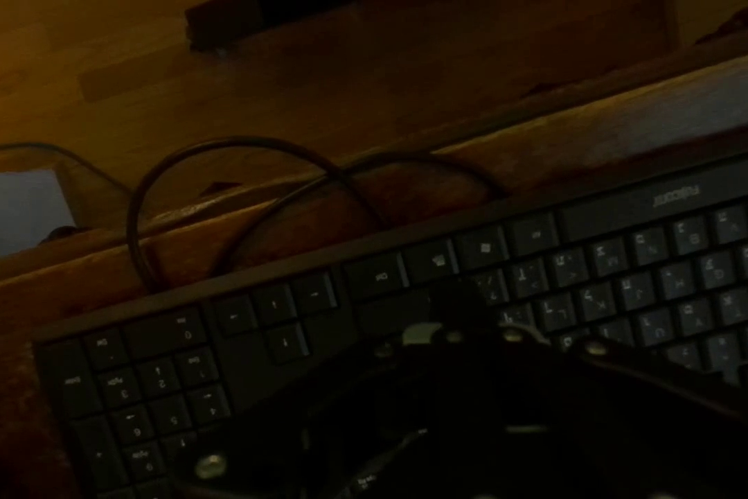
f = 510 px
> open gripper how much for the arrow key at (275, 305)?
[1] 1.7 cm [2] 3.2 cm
[1]
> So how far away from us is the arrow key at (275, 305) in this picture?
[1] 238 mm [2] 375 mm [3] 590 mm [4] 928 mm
[1]
